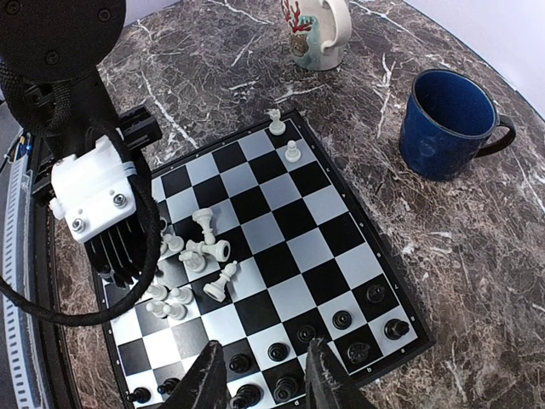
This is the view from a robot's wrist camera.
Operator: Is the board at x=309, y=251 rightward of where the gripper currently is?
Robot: Yes.
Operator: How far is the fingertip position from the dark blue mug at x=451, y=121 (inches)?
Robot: Approximately 12.0 in.
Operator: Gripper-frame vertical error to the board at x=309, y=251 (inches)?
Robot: Down by 2.2 in.
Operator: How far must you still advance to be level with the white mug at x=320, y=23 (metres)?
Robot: Approximately 0.298 m.
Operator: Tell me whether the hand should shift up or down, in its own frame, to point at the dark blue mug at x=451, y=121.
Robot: Up.
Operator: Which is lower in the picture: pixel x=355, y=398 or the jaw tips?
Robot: Pixel x=355, y=398.
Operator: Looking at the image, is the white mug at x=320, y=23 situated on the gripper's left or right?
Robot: Right.
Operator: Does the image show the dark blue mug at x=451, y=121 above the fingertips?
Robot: Yes.
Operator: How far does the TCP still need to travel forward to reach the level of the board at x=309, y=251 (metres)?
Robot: Approximately 0.146 m.
